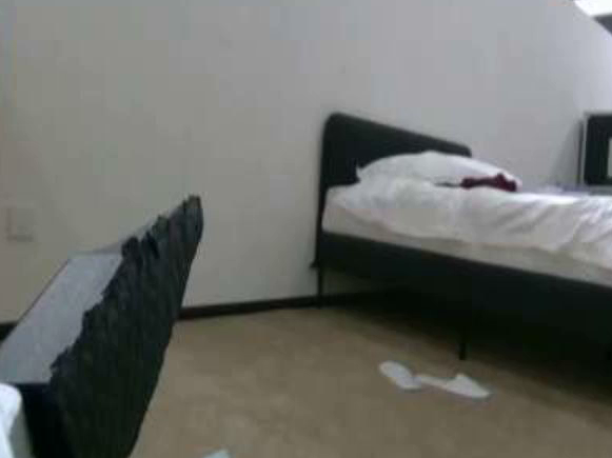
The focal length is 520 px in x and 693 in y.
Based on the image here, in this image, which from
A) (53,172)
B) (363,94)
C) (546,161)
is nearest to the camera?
(53,172)

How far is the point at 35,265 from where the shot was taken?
2027mm

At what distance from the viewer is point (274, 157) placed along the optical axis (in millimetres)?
2646

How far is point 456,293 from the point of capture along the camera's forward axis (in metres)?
2.136

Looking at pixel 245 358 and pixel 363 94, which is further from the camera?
pixel 363 94

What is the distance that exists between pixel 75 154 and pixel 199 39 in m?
0.650

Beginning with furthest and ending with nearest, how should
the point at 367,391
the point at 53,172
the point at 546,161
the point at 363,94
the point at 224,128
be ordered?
the point at 546,161
the point at 363,94
the point at 224,128
the point at 53,172
the point at 367,391

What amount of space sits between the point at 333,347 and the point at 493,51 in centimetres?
256.1

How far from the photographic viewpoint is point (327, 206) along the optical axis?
9.156 feet

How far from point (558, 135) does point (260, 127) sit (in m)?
3.266

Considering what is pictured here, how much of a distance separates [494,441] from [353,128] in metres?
1.770

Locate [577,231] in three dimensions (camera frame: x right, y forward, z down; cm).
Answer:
(96.7, 171.5, 0.6)

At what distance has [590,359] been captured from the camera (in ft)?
7.117

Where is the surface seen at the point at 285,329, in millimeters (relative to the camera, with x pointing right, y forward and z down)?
(-82, 2376, 340)

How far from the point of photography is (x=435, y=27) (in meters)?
3.367

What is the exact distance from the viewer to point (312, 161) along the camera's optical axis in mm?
2794

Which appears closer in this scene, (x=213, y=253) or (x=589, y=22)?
(x=213, y=253)

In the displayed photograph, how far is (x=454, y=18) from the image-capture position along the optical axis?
11.419 feet

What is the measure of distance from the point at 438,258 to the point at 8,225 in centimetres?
165.1

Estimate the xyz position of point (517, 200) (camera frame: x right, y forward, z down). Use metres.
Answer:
(0.846, 1.955, -0.086)

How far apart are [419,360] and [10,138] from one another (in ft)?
5.376

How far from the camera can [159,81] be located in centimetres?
227.5

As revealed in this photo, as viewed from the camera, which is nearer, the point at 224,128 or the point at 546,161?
the point at 224,128
